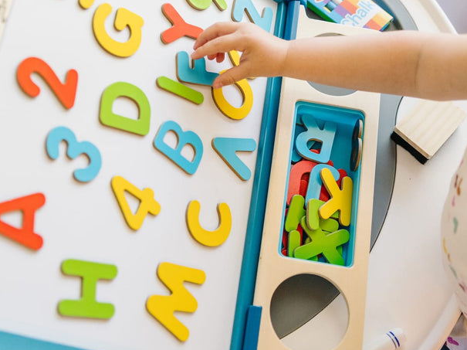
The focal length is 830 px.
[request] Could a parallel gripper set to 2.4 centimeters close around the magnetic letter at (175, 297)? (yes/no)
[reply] No
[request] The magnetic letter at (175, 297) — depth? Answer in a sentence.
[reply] The depth of the magnetic letter at (175, 297) is 63.4 centimeters.
